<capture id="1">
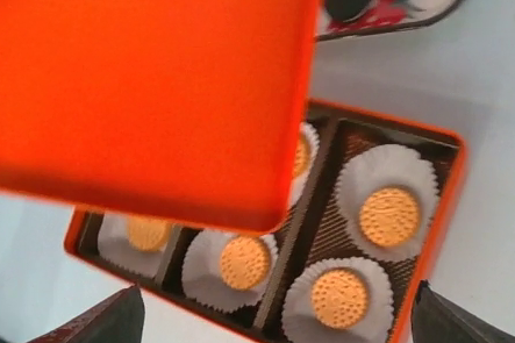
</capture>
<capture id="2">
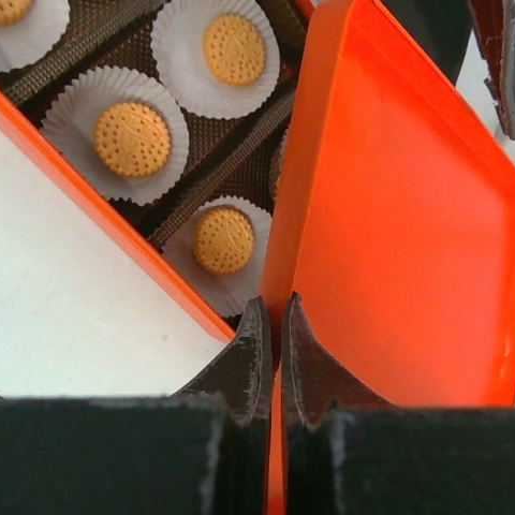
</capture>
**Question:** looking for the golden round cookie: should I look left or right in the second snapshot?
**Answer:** Left

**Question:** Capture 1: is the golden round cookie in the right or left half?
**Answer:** Right

